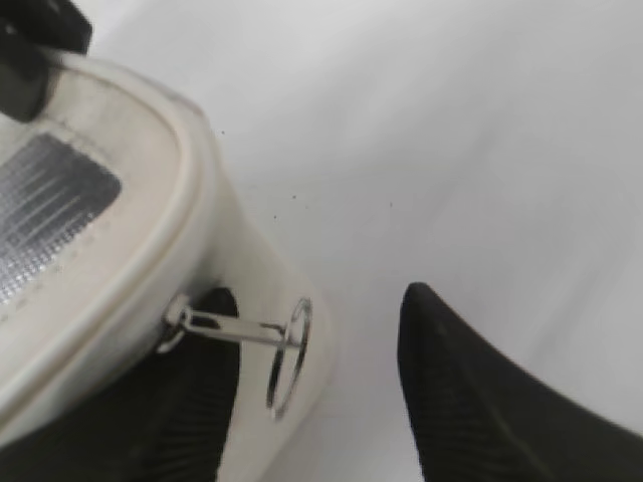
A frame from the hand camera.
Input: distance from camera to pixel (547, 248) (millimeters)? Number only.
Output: 204
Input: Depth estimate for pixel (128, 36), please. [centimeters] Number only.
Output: 33.0
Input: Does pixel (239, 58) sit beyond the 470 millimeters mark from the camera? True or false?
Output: false
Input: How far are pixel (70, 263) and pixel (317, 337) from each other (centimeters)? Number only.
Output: 13.4
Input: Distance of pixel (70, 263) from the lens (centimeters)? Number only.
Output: 9.3
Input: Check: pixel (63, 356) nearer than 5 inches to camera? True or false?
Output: true
